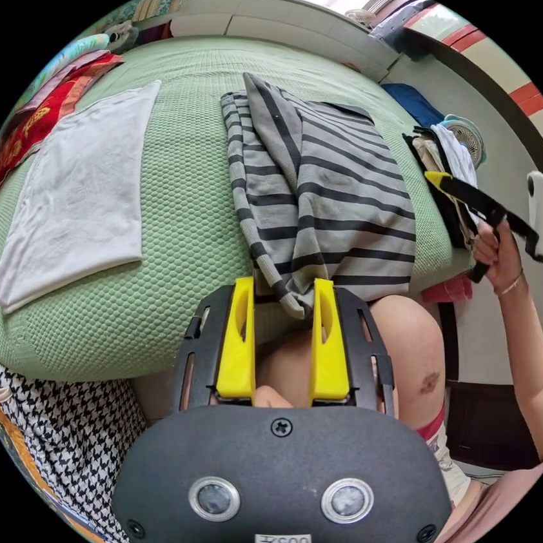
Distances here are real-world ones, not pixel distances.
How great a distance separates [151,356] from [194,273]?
0.110 meters

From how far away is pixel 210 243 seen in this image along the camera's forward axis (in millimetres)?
192

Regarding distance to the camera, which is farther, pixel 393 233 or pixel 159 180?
pixel 393 233

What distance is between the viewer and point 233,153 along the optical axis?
19.9cm

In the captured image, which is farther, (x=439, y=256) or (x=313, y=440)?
(x=439, y=256)

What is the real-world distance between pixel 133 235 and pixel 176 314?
0.321 ft

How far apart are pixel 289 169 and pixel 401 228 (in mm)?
206

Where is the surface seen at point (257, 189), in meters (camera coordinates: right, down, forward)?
(-0.017, -0.096, 0.201)

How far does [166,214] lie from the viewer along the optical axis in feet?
0.596

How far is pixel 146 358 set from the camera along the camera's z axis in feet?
0.538

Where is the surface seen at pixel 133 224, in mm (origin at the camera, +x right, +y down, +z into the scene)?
(-152, -54, 164)

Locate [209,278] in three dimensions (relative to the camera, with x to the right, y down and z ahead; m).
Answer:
(-0.065, 0.007, 0.186)

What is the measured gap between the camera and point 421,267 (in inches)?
11.95

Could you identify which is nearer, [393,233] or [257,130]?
[257,130]

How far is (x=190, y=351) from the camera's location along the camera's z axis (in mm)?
73

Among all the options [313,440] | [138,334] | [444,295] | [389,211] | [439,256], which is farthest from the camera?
[444,295]

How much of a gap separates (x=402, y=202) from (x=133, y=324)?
1.409 ft

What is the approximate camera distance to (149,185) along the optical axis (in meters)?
0.179

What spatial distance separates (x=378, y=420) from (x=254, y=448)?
4.1 centimetres

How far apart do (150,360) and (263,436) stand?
195 millimetres

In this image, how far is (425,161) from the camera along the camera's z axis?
36.1 centimetres

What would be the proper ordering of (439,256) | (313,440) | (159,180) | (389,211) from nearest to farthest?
(313,440) < (159,180) < (389,211) < (439,256)

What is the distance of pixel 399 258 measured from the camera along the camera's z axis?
24.8 centimetres
